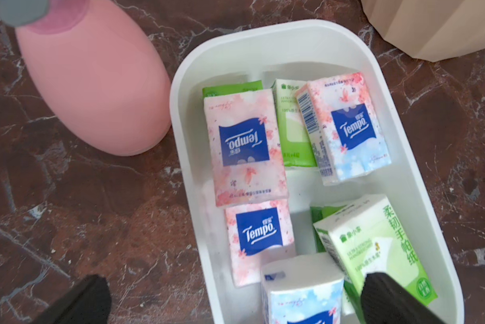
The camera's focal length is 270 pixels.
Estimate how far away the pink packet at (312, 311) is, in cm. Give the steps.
Real size ≈ 5.4 cm
Edge pixels: (264, 315), (341, 310)
Apparent size = √((341 − 264)² + (315 − 310)²) = 77 px
Depth = focal length × real size ÷ apparent size = 270 × 5.4 ÷ 77 = 18.9 cm
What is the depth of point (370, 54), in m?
0.21
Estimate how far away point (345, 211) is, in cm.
20.3
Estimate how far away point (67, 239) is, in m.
0.22
